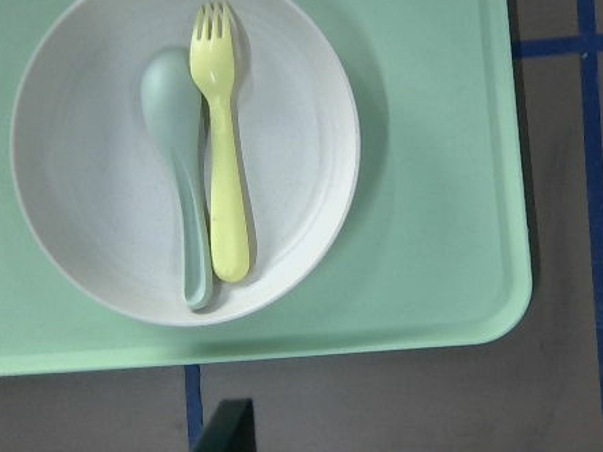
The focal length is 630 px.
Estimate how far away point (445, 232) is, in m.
0.365
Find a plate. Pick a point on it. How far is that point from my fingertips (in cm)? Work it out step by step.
Where the fingertips would meet: pixel (443, 409), depth ~ 16.0 cm
Plate: pixel (95, 187), depth ~ 37.2 cm
Forward = object depth - fingertip depth = 37.2 - 16.0 = 21.2 cm
Right of the fingertips ~ -18.8 cm
Down from the fingertips ~ -5.5 cm
Distance = sqrt(forward**2 + right**2 + down**2) = sqrt(21.2**2 + (-18.8)**2 + (-5.5)**2) = 28.9 cm
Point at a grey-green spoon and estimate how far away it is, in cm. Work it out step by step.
Location: (170, 94)
Opposite edges: (165, 49), (194, 309)
Span in pixels = sqrt((194 - 165)**2 + (309 - 49)**2) = 262 px
Physical span ~ 14.8 cm
Depth = focal length * physical span / span in pixels = 630 * 14.8 / 262 = 35.6 cm
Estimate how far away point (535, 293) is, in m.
0.364
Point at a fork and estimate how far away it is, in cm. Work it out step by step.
Location: (213, 57)
Opposite edges: (208, 4), (229, 280)
Span in pixels = sqrt((229 - 208)**2 + (280 - 4)**2) = 277 px
Physical span ~ 15.8 cm
Depth = focal length * physical span / span in pixels = 630 * 15.8 / 277 = 35.9 cm
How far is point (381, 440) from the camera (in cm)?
37.2
